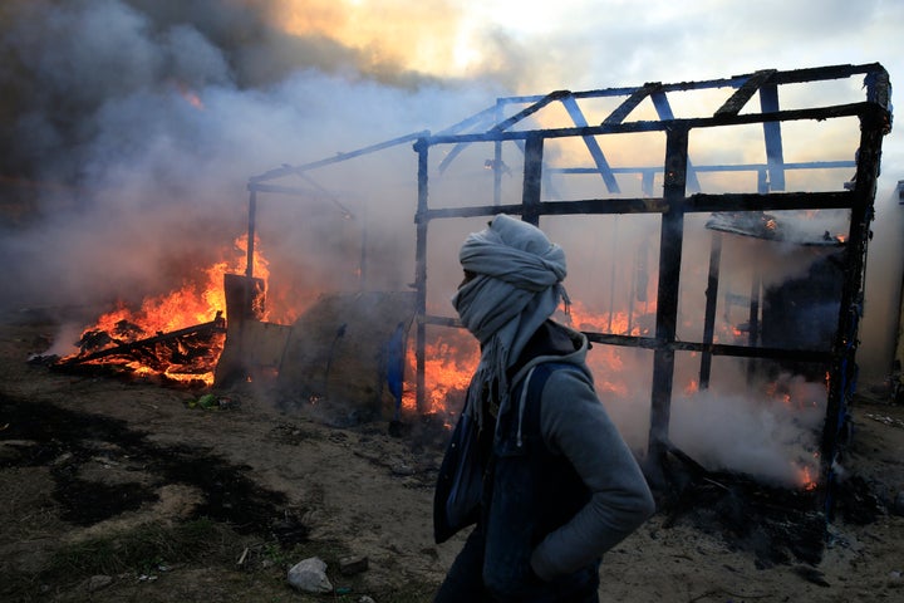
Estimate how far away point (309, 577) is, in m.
3.928
